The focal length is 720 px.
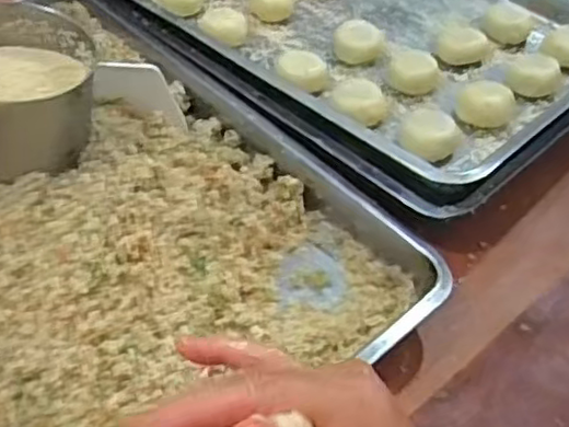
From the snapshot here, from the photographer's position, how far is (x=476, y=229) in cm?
67.0

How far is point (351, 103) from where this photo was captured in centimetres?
68.7

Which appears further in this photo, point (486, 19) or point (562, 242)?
point (486, 19)

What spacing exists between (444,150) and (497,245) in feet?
0.325

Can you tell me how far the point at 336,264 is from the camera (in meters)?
0.618

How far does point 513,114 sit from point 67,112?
1.427 feet

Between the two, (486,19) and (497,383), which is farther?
(486,19)

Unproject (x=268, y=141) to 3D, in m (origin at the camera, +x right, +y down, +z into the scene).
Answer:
(-0.015, -0.068, 0.670)

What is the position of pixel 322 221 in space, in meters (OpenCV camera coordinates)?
(0.034, 0.007, 0.647)

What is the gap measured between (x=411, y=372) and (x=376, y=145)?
0.619 ft

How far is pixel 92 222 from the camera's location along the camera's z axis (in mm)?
529

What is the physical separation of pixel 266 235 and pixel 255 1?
322mm

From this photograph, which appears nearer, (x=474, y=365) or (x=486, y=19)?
(x=474, y=365)

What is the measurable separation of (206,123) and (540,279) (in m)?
0.342

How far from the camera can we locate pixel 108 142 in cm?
58.6

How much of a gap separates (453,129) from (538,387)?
0.767ft

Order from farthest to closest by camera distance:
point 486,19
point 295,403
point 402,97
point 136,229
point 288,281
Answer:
1. point 486,19
2. point 402,97
3. point 288,281
4. point 136,229
5. point 295,403

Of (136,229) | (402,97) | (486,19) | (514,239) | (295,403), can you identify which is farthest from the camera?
(486,19)

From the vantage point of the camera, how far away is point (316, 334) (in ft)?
1.807

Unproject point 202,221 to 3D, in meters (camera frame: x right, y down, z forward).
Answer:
(-0.065, 0.006, 0.576)

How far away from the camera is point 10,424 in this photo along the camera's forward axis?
46.5 cm

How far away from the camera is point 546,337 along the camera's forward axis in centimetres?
59.8

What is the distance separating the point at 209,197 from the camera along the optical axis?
599 millimetres
